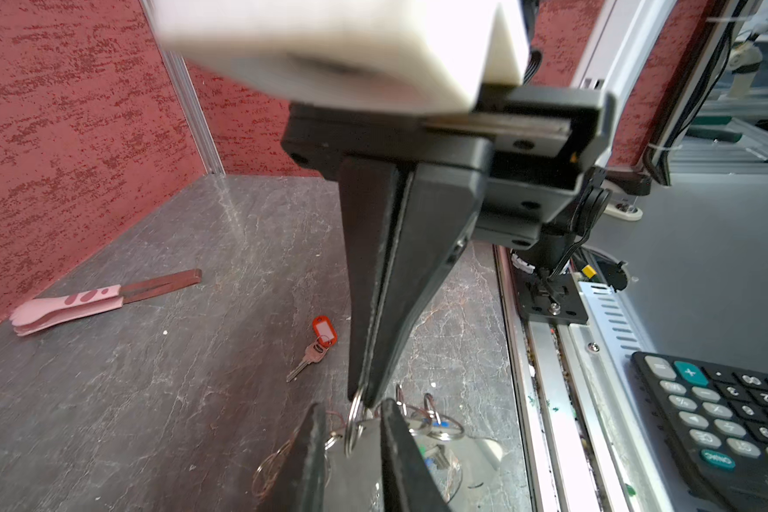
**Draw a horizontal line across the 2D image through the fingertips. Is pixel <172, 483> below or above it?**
below

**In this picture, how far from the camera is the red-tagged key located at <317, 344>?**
35.4 cm

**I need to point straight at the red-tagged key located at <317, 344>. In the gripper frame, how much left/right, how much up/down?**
3.9 cm to the left and 16.7 cm down

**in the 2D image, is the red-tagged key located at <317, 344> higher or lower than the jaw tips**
higher

